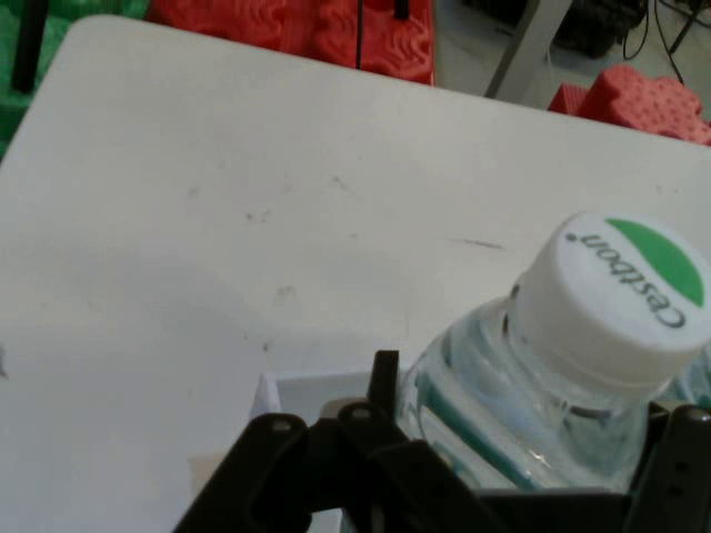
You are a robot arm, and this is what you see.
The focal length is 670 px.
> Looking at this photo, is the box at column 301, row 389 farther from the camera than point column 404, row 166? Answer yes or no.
no
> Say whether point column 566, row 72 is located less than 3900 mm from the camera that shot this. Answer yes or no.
yes
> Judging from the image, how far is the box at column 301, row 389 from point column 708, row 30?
2261 mm
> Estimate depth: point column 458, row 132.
508 mm
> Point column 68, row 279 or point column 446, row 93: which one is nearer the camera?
point column 68, row 279
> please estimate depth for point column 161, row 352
335 mm
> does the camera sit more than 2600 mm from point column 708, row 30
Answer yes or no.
no
